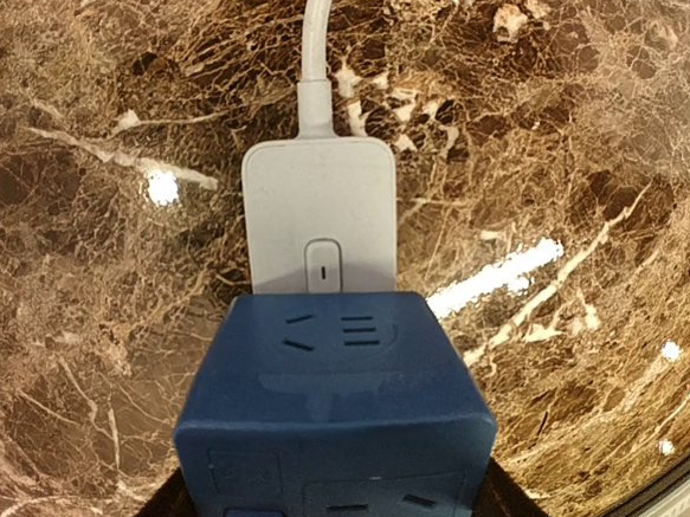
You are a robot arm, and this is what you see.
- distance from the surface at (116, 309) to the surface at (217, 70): 0.102 m
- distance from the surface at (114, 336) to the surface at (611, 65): 0.239 m
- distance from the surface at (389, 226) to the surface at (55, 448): 0.218 m
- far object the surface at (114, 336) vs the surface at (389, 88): The surface at (114, 336)
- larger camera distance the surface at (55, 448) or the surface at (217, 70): The surface at (55, 448)
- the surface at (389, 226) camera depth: 0.117 m
